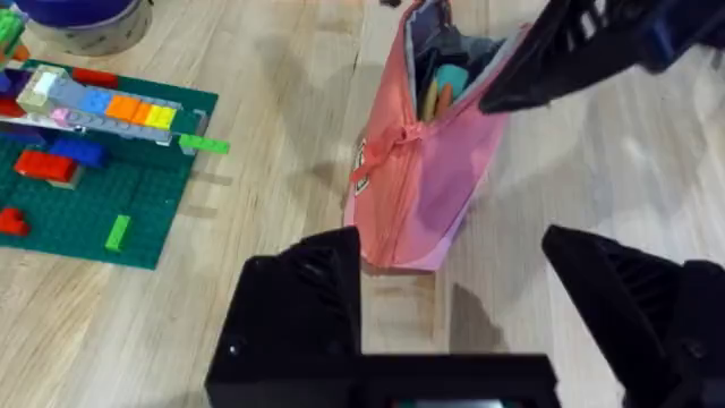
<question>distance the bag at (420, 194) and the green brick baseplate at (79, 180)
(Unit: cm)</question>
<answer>24.8 centimeters.</answer>
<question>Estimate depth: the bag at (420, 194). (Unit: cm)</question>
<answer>25.7 centimeters.</answer>
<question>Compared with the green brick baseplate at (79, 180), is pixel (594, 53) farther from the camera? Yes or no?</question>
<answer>No.</answer>
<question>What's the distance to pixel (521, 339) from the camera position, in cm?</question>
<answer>30.1 centimeters.</answer>
